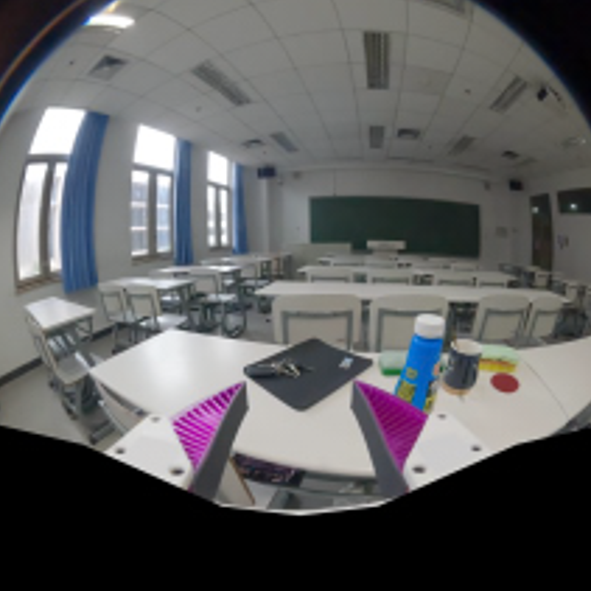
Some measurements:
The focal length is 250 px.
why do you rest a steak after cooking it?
Resting lets the juices settle back into the meat so fewer run out when you cut it.
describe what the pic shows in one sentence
A gripper with magenta ribbed fingers faces a white desk holding keys on a dark mat, a bottle, a cup and a few small items, in an empty classroom.
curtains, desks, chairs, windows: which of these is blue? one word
Curtains
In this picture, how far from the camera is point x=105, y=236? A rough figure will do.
The depth is 2.3 m.
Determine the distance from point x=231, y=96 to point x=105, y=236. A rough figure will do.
~2.3 m
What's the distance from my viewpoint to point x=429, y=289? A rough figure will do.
1.4 m, roughly.
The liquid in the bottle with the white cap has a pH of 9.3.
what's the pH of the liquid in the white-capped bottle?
The liquid has a pH of 9.3.
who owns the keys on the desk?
I can't tell from the photo who owns the keys.
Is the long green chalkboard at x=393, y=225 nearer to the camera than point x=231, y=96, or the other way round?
Point x=231, y=96 is closest.
